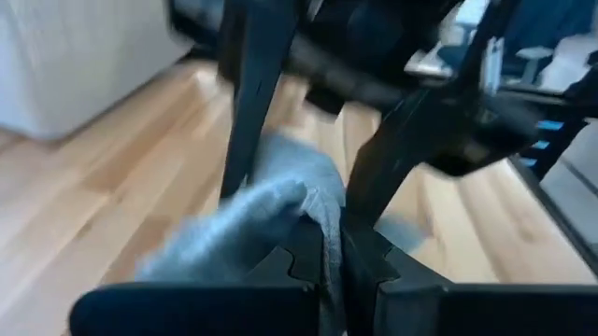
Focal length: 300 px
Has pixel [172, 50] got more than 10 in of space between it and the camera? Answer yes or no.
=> Yes.
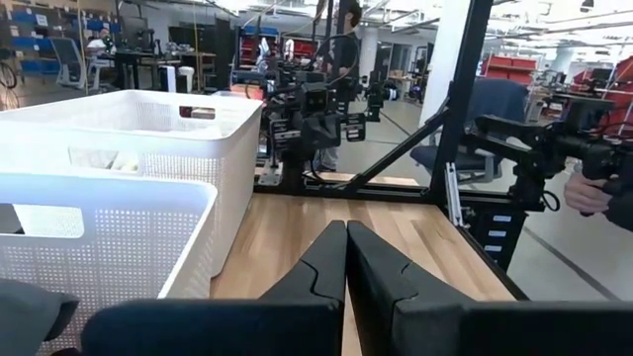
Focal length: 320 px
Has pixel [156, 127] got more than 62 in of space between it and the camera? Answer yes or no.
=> No.
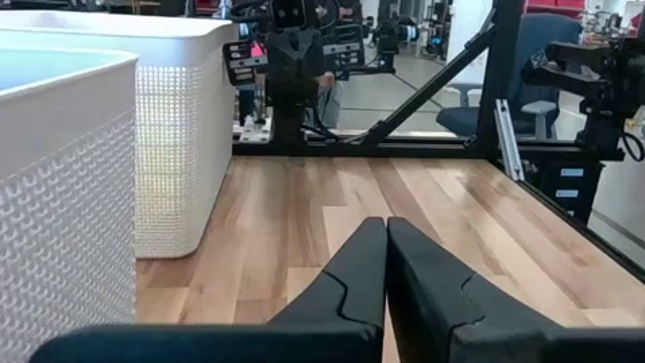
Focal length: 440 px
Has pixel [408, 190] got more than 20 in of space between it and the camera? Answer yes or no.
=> Yes.
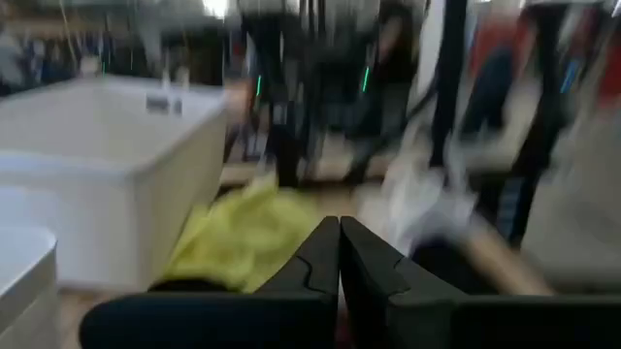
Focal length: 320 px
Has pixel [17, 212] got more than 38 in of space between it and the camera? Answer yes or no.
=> No.
